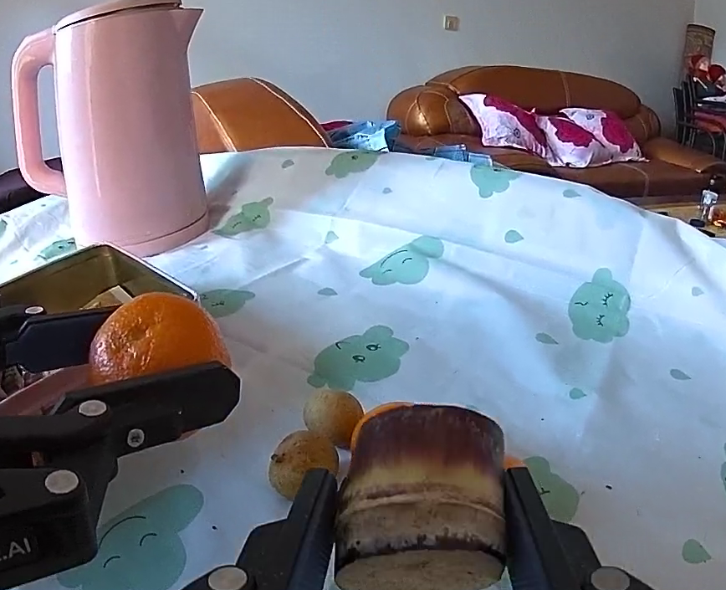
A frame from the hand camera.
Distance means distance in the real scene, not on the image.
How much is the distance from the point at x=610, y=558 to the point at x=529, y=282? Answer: 21.9 centimetres
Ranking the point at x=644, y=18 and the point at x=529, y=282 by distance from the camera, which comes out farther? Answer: The point at x=644, y=18
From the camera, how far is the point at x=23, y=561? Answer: 6.9 centimetres
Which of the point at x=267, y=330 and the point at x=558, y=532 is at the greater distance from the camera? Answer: The point at x=267, y=330
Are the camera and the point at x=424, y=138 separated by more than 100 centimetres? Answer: Yes
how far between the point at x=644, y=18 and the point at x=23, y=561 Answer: 439.2 centimetres
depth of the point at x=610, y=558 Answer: 15.5 centimetres
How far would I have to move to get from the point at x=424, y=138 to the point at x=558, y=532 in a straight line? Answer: 241.2 centimetres
